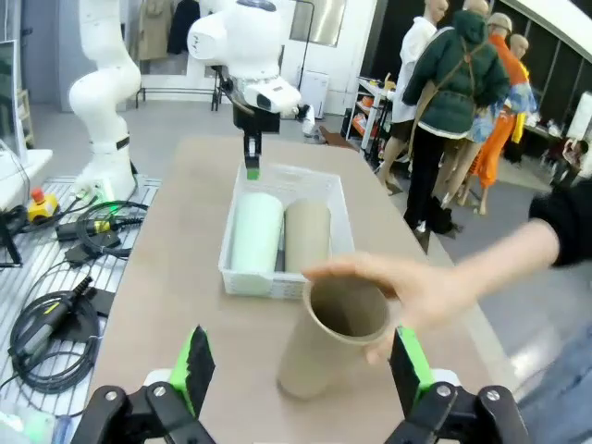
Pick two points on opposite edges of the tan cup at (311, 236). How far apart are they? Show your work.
Real size: about 7.4 cm
Endpoints: (285, 236), (329, 236)
Apparent size = 329 - 285 = 44 px
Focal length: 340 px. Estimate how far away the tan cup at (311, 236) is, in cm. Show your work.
Distance from the camera = focal length * real size / apparent size = 340 * 7.4 / 44 = 57.2 cm
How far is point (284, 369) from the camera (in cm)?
37.3
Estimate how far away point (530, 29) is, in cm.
345.8
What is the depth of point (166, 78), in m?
3.59
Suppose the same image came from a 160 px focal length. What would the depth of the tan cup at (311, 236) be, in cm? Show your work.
Distance from the camera = focal length * real size / apparent size = 160 * 7.4 / 44 = 26.9 cm
